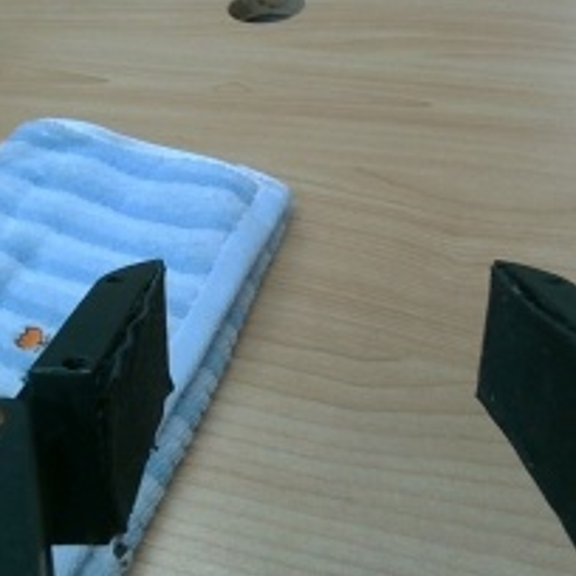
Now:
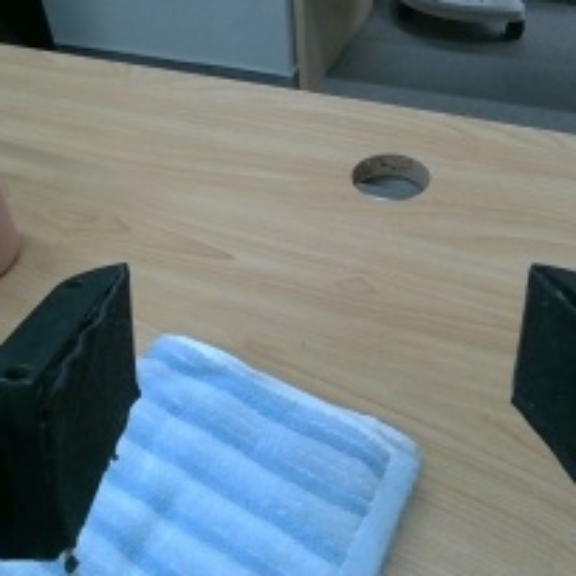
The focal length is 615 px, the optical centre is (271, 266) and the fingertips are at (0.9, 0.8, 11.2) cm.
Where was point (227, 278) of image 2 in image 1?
[101, 96]
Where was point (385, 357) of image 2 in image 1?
[260, 137]
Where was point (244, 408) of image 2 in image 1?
[109, 169]
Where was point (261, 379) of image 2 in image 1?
[127, 143]
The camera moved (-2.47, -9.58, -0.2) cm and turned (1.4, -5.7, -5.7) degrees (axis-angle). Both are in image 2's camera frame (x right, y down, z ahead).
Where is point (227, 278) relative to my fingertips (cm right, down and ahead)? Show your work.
In image 1: (101, 96)
Lens distortion: small
With the camera's turn undone = (101, 96) rotated by (-1.4, 5.7, 5.7) degrees = (182, 103)
Shift in y = 103 - 278 = -175 px
Pixels from centre = 103 - 266 = -163 px
Depth = (focal length × move down - pixels from centre × move ahead) / shift = (615 × (-9.58) - (-163) × (-0.2)) / (-175) = (-5891.7 - 32.6) / (-175) = -5924.3 / (-175) = 33.9 cm
Right of the camera = (x - centre x) × depth / focal length = (227 - 271) × 33.9 / 615 = -2.4 cm
Down from the camera = (y - centre y) × depth / focal length = (278 - 266) × 33.9 / 615 = 0.7 cm
From the fingertips = (right, down, depth) - fingertips = (-2.4, 0.7, 33.9) - (0.9, 0.8, 11.2) = (-3.3, -0.1, 22.7) cm
Between the fingers? no
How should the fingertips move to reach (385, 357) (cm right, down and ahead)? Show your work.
In image 1: (260, 137)
Lens distortion: small
With the camera's turn undone = (260, 137) rotated by (-1.4, 5.7, 5.7) degrees = (333, 155)
Shift in y = 155 - 357 = -202 px
Pixels from centre = 155 - 266 = -111 px
Depth = (focal length × move down - pixels from centre × move ahead) / shift = (615 × (-9.58) - (-111) × (-0.2)) / (-202) = (-5891.7 - 22.2) / (-202) = -5913.9 / (-202) = 29.3 cm
Right of the camera = (x - centre x) × depth / focal length = (385 - 271) × 29.3 / 615 = 5.4 cm
Down from the camera = (y - centre y) × depth / focal length = (357 - 266) × 29.3 / 615 = 4.3 cm
From the fingertips = (right, down, depth) - fingertips = (5.4, 4.3, 29.3) - (0.9, 0.8, 11.2) = (4.5, 3.5, 18.1) cm
Between the fingers? no
